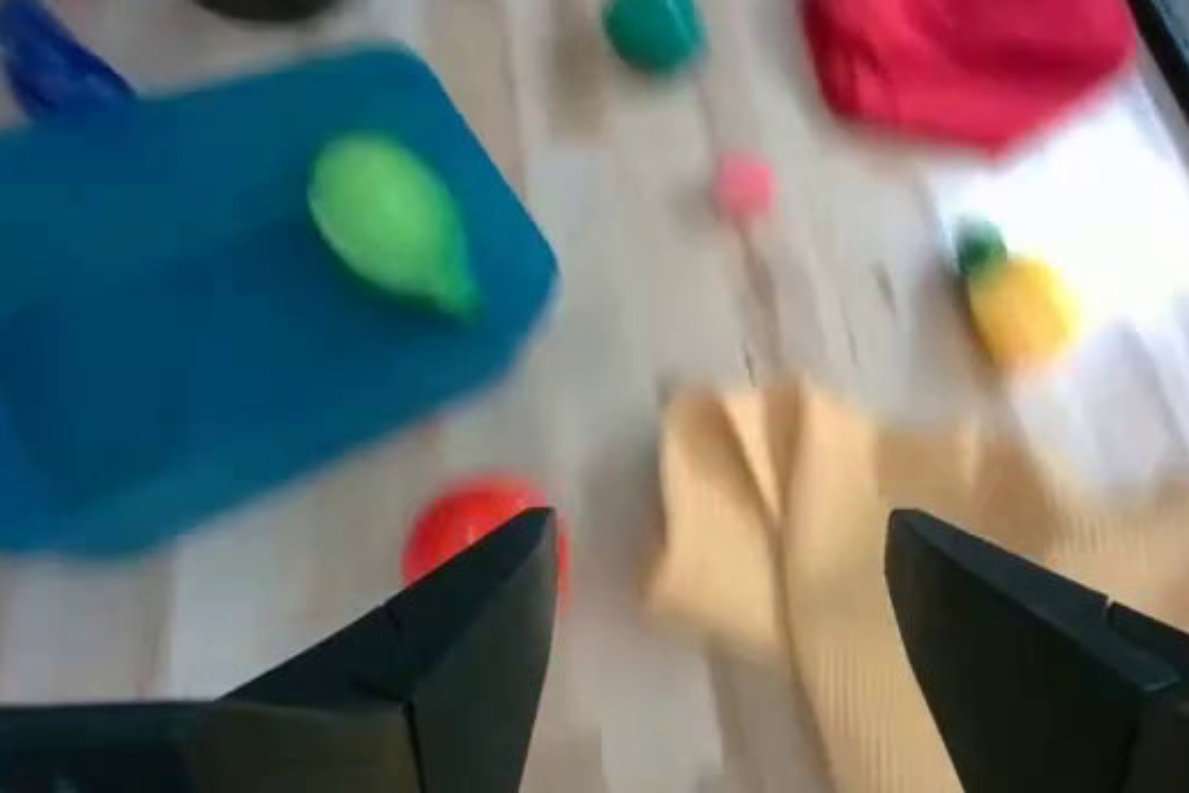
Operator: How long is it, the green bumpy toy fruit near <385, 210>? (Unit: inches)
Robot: About 3.1 in.
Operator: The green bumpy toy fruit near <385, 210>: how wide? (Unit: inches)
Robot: About 1.8 in.
